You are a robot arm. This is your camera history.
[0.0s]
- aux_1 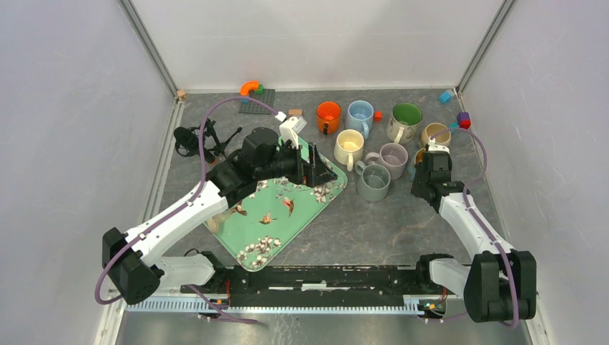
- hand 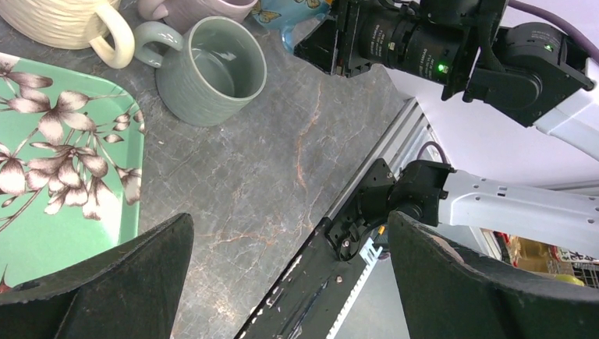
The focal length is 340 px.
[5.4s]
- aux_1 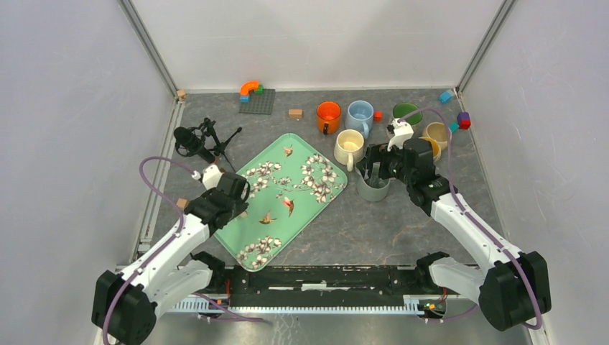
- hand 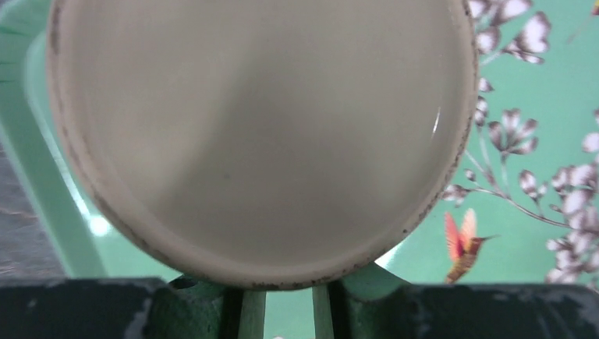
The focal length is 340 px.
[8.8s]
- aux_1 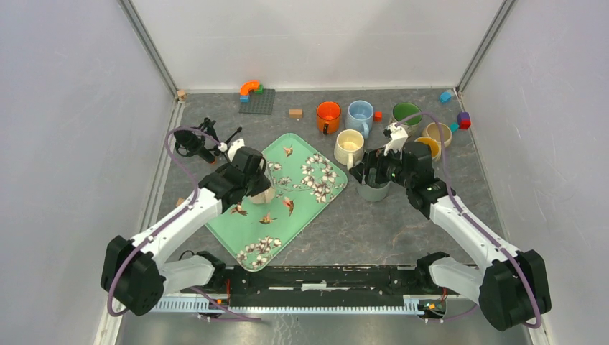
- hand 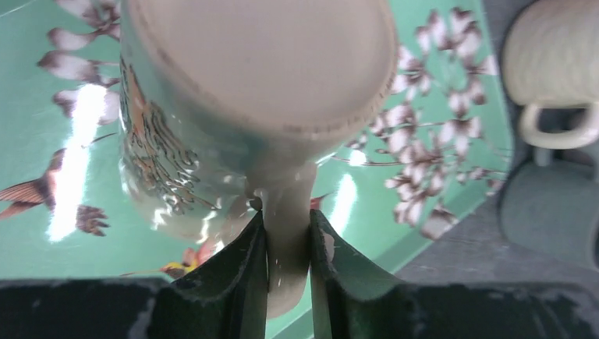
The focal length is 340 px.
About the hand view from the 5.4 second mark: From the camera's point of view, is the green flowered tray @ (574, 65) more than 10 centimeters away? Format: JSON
{"value": true}
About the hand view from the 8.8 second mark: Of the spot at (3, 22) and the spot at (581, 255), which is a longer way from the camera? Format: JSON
{"value": "spot at (581, 255)"}
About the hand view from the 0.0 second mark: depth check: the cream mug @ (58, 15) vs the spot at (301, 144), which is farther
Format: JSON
{"value": "spot at (301, 144)"}
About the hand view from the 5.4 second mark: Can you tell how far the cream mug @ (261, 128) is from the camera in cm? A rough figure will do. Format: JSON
{"value_cm": 8}
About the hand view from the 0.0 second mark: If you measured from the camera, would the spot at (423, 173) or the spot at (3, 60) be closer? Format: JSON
{"value": "spot at (3, 60)"}
